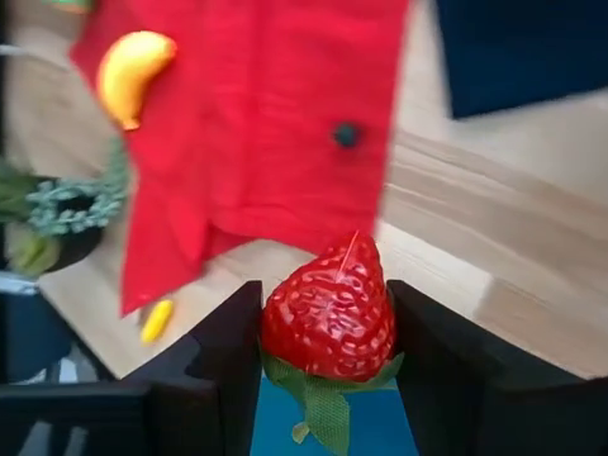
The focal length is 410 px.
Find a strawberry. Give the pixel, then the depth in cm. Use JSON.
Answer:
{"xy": [328, 314], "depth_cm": 8.5}

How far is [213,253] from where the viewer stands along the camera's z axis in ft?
1.093

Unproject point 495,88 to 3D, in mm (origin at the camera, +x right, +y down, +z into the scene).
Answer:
(91, -67, 197)

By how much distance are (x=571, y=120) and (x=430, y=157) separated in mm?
65

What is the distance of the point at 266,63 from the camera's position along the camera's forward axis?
10.44 inches

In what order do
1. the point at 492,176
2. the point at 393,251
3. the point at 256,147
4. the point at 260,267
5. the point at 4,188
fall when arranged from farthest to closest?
the point at 4,188
the point at 260,267
the point at 256,147
the point at 393,251
the point at 492,176

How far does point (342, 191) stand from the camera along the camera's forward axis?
0.257m

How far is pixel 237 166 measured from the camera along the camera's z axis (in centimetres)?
28.6

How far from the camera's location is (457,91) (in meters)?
0.207

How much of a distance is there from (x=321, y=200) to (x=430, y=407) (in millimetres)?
197

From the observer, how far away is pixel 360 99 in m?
0.239

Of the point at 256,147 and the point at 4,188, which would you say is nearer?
the point at 256,147

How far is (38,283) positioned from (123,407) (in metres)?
0.651

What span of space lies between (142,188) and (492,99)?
0.294 metres

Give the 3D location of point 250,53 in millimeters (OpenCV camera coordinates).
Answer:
(-35, -113, 264)

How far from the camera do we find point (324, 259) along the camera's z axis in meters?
0.095

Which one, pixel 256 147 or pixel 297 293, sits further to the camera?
pixel 256 147

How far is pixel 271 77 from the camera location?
26.6 centimetres
